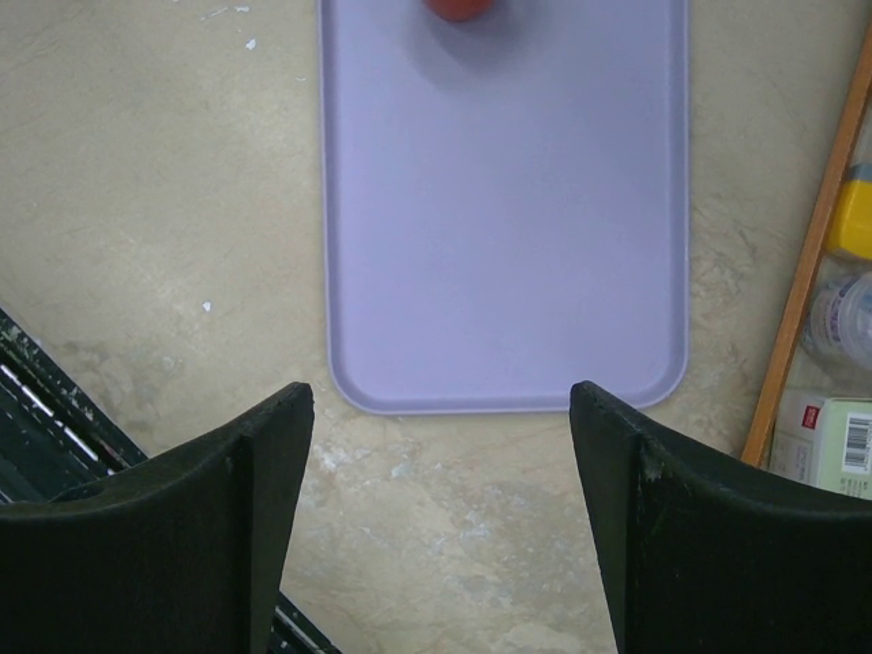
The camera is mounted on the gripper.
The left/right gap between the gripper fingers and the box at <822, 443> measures 20.6 cm right.
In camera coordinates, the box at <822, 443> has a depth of 28.7 cm.
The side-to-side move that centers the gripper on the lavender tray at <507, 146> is 4.0 cm right.
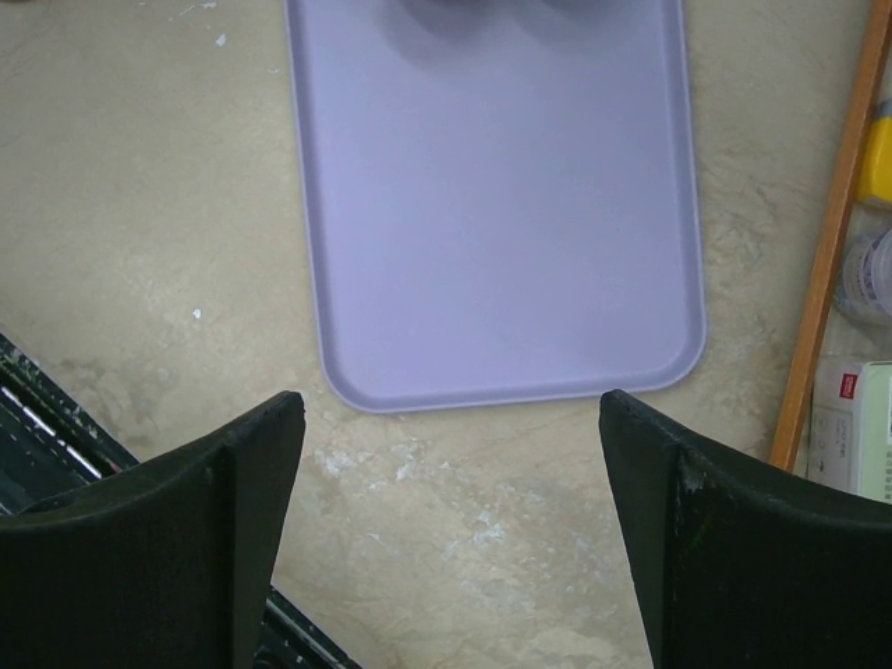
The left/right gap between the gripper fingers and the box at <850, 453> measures 19.7 cm right.
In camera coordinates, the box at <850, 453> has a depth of 26.8 cm.
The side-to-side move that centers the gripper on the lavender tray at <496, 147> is 2.6 cm right.
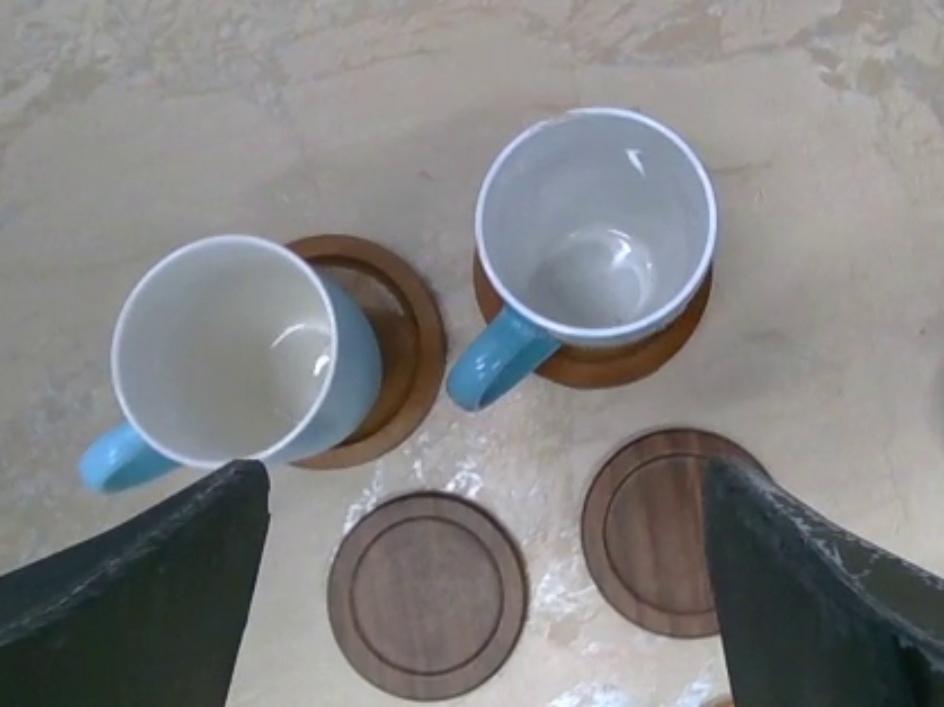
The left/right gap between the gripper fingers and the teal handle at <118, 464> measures 13.9 cm left.
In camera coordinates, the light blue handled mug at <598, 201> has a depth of 38.3 cm.
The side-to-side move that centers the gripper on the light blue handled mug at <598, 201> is 3.9 cm right.
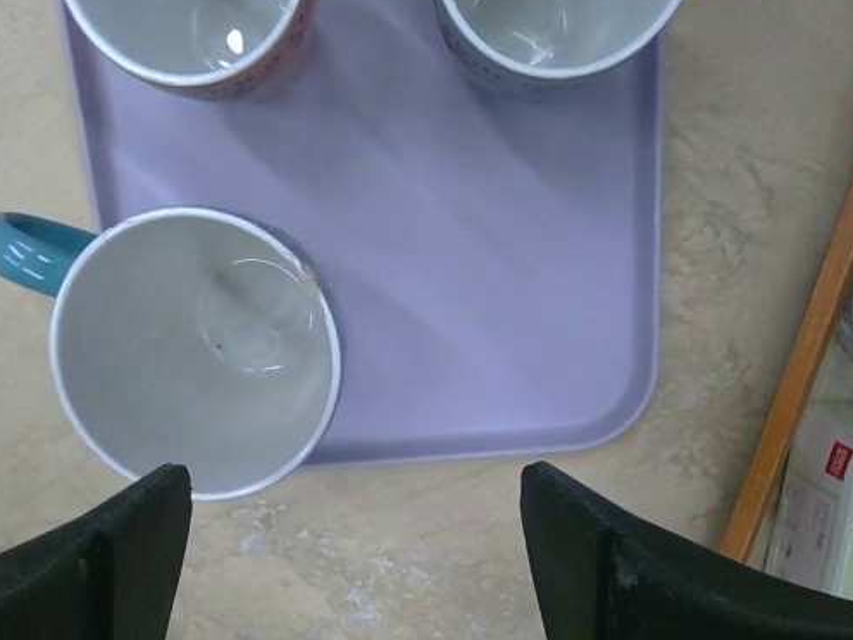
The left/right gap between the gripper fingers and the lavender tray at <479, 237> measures 5.0 cm right.
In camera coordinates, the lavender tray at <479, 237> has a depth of 27.5 cm.
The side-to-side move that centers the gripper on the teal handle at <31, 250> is 9.3 cm left.
